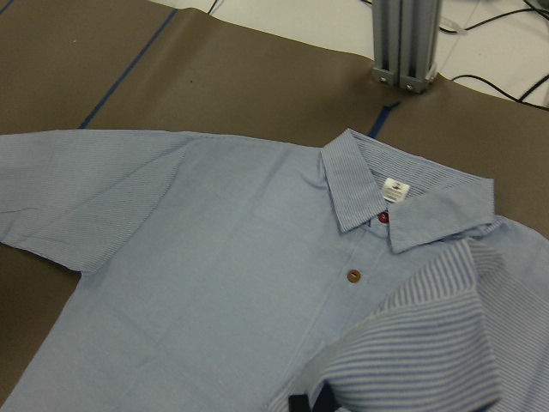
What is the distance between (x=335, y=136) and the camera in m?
0.48

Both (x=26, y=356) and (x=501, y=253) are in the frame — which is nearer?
(x=501, y=253)

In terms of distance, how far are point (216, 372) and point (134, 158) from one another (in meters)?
0.30

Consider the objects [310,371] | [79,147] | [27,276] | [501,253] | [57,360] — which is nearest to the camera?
[310,371]

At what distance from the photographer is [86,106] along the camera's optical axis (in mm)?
611

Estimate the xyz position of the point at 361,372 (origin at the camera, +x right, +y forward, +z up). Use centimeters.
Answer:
(3.4, 15.6, -6.6)

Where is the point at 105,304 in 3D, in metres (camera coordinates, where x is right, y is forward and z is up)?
(-0.196, 0.459, -0.115)

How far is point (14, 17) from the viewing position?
76.8 centimetres

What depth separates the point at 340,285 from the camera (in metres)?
0.40

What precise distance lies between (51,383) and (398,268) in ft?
1.29

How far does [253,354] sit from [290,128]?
10.70 inches

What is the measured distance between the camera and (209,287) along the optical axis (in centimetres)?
43.4

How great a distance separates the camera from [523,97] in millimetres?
528

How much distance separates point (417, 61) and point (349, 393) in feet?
1.25

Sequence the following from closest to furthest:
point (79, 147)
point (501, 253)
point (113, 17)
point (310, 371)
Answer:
point (310, 371) < point (501, 253) < point (79, 147) < point (113, 17)

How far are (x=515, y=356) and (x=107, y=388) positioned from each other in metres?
0.38

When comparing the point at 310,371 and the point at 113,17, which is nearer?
the point at 310,371

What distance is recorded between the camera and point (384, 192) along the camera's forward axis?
1.428 feet

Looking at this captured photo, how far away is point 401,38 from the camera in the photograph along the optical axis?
16.41 inches

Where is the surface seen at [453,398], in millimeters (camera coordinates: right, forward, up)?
(72, 160, -78)

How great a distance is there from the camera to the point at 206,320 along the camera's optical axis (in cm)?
42.0

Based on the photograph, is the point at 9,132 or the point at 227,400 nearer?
the point at 227,400

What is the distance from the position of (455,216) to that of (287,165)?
0.19m
